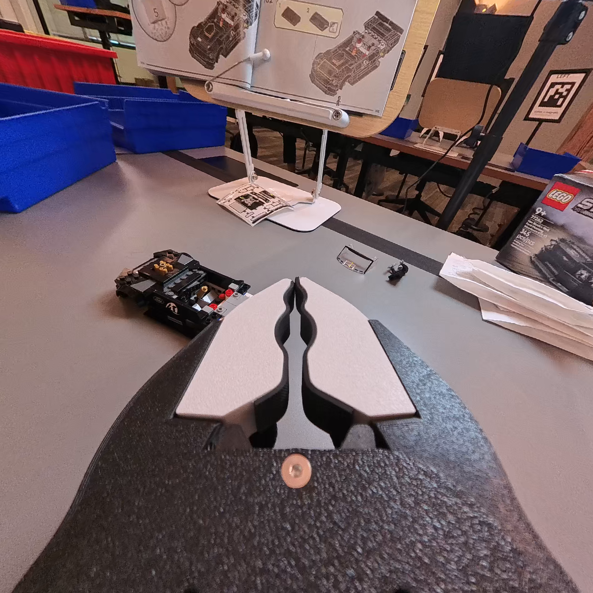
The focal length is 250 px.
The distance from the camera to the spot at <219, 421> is 0.063 metres.
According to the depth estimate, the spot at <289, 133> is 1.778 metres from the camera.
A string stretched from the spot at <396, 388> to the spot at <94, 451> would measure 0.187 metres.
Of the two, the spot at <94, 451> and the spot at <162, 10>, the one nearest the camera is the spot at <94, 451>.
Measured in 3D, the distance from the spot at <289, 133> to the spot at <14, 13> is 6.228 metres.
